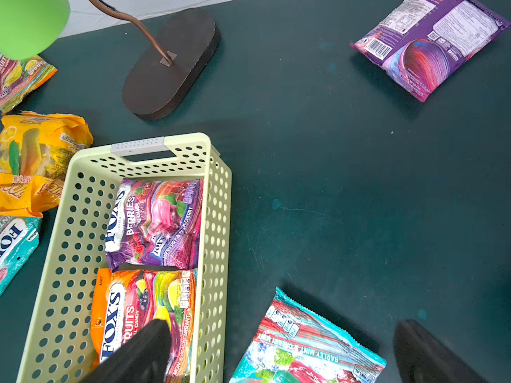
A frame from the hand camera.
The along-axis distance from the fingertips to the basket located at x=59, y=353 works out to 12 centimeters.
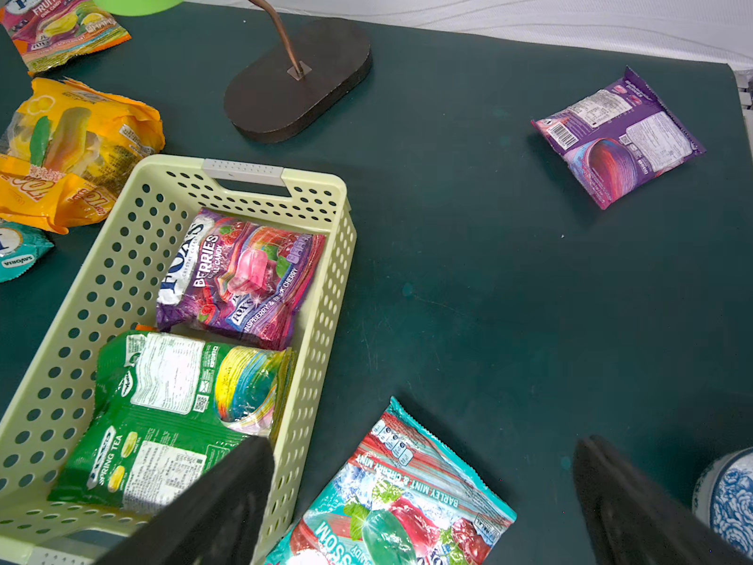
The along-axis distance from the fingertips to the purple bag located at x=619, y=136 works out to 35 centimeters.
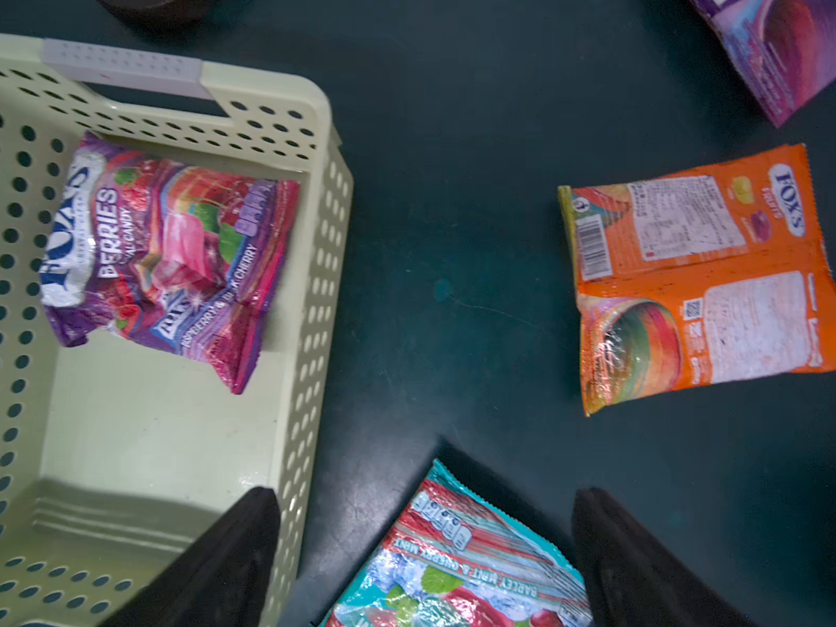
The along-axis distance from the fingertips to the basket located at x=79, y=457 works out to 11 centimeters.
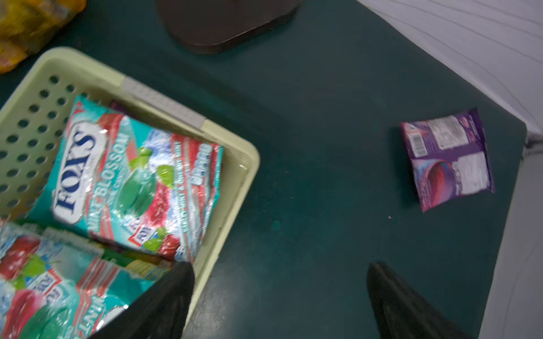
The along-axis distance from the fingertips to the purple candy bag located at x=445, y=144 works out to 23 centimeters.
